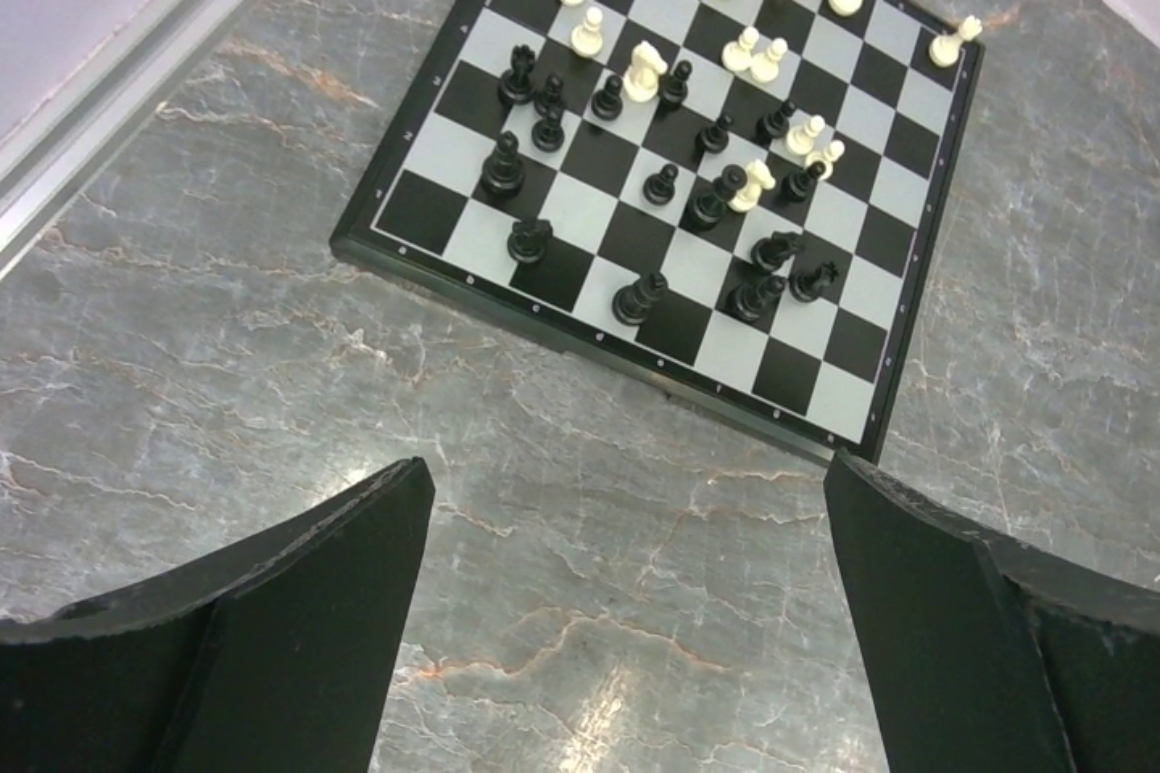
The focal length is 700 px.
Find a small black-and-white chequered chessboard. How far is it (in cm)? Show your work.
Position in the image: (793, 374)
Opposite edges: (432, 49), (928, 258)
Span in the image = √((928 − 432)² + (258 − 49)²) = 538 px
Actual span ≈ 27.9 cm
Distance = focal length × actual span ÷ span in the image = 700 × 27.9 ÷ 538 = 36.3 cm
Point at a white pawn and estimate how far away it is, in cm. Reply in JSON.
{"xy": [764, 68], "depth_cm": 36.9}
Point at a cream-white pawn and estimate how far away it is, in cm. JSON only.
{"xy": [944, 49], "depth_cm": 40.5}
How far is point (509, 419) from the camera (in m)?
0.32
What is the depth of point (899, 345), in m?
0.37
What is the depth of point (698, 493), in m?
0.34
